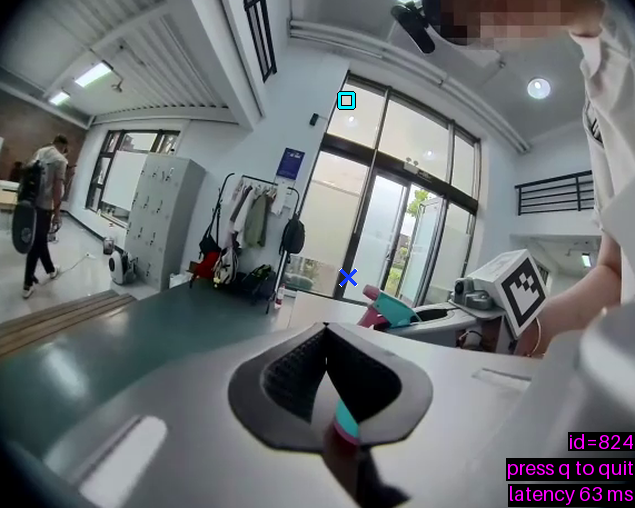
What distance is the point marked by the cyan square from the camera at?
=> ~7.6 feet
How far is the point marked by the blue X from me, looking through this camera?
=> ~8.7 feet
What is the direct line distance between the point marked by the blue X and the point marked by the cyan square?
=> ~10.4 feet
